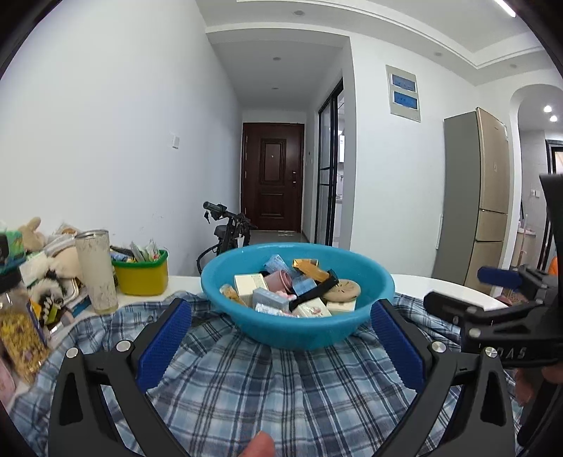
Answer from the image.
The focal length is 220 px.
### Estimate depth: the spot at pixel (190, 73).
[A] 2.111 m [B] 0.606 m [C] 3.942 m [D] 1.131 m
[D]

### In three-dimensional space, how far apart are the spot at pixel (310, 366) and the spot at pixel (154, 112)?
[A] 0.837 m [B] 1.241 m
[B]

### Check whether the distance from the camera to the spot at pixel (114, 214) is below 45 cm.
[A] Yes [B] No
[B]

